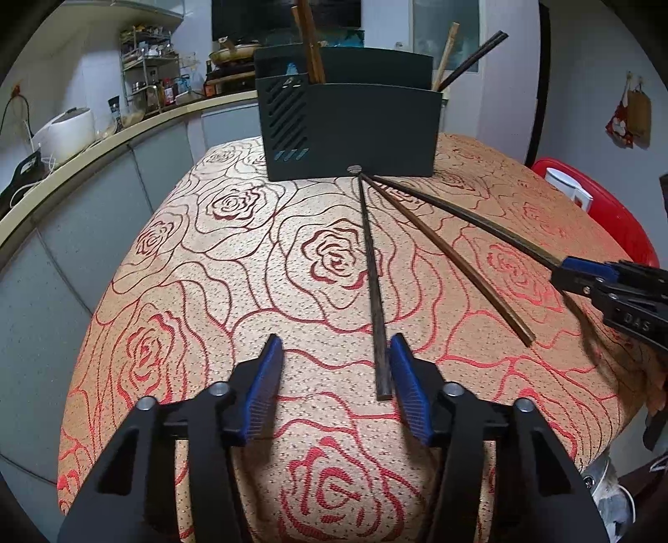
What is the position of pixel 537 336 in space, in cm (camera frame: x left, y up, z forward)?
(-13.1, -3.8, 12.3)

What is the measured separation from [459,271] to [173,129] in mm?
1120

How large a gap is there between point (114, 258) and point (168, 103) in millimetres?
1029

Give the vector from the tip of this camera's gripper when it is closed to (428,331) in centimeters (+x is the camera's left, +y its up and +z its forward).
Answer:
(-5.3, 0.5, 0.3)

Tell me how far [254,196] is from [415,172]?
19.6cm

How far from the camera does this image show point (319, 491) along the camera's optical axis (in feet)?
0.25

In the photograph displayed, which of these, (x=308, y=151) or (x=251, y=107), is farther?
(x=251, y=107)

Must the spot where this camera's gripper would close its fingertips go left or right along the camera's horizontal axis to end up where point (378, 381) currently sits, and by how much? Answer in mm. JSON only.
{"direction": "right", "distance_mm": 21}

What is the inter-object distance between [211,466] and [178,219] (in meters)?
0.26

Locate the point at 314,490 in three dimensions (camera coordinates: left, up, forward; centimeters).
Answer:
(0.8, -8.6, 7.7)

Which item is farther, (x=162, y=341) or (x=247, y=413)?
(x=162, y=341)

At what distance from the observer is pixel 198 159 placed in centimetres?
99.9

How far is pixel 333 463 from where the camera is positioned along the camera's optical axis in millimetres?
86

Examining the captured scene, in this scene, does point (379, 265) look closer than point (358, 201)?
Yes

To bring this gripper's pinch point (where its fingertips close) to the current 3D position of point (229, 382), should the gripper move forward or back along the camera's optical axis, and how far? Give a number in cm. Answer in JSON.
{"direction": "back", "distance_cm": 4.9}

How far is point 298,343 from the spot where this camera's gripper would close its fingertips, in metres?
0.02

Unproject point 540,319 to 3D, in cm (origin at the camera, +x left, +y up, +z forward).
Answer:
(-14.2, -2.9, 13.3)

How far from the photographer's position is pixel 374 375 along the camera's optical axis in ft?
0.38

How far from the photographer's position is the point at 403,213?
0.736ft

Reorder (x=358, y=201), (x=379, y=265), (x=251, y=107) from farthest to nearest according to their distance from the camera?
(x=251, y=107), (x=358, y=201), (x=379, y=265)

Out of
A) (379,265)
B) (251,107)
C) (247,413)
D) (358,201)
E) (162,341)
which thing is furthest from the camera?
(251,107)

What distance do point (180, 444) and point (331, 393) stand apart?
0.08 meters

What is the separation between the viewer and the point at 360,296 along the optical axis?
154 millimetres

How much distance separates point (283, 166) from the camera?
275 millimetres

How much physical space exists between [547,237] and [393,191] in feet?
0.60

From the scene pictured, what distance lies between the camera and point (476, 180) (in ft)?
0.99

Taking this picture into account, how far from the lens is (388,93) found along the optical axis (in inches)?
8.63
